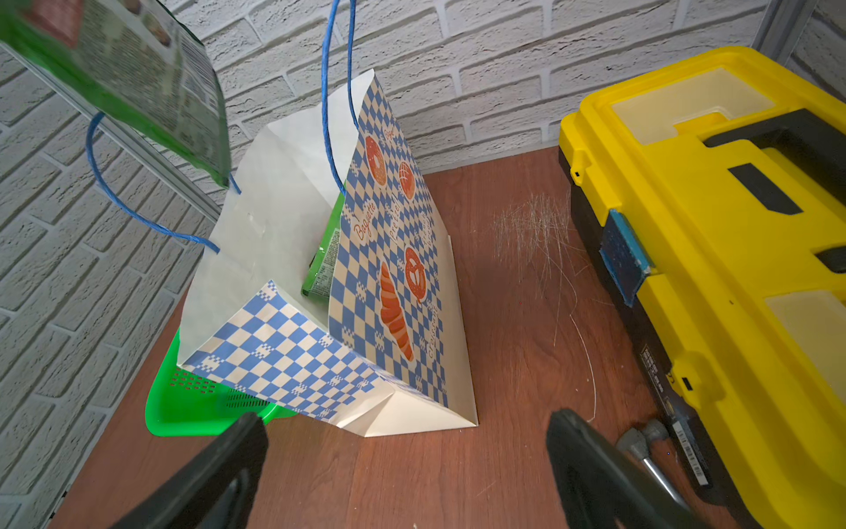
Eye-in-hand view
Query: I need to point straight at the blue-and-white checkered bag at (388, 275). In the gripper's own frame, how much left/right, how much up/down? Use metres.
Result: 0.019 m to the left / 0.027 m down
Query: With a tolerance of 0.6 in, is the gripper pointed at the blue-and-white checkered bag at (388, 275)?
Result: no
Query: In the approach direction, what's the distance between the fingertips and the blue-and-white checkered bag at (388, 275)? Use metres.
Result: 0.142 m
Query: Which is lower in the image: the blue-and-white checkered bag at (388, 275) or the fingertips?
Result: the fingertips
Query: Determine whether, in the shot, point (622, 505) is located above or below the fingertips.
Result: below
